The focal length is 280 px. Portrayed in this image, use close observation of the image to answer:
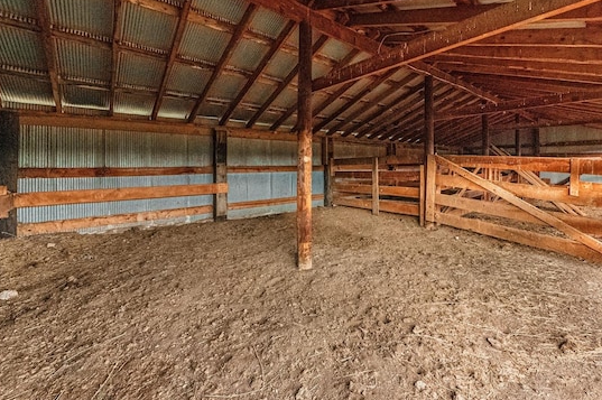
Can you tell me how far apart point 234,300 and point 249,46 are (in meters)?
3.59

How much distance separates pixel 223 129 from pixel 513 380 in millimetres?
5808

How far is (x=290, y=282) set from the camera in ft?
9.72

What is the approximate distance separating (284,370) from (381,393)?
2.01ft

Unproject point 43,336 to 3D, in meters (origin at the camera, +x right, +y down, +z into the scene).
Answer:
(-1.79, 0.96, 2.15)

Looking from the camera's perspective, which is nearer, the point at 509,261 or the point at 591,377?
the point at 591,377

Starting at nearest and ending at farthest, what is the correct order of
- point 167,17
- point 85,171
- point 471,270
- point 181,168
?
point 471,270 < point 167,17 < point 85,171 < point 181,168

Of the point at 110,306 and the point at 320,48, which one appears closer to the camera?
the point at 110,306

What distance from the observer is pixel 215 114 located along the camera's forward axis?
5974mm

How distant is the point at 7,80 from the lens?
13.3 ft

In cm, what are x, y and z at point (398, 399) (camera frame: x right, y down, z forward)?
(55, 111, 154)

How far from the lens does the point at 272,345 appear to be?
2.04 meters

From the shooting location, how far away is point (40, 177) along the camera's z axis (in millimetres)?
4539

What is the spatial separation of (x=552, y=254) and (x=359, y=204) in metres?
3.68

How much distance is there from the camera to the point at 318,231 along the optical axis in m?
4.76

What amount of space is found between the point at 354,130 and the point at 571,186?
223 inches

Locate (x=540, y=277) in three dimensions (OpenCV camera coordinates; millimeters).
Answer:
(2509, 804, 2738)

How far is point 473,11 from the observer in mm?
2675

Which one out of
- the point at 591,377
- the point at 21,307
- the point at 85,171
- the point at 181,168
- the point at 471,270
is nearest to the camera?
the point at 591,377

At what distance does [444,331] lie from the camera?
81.2 inches

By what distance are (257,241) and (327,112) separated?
4.07m

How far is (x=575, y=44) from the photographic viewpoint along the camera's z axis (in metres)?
2.56
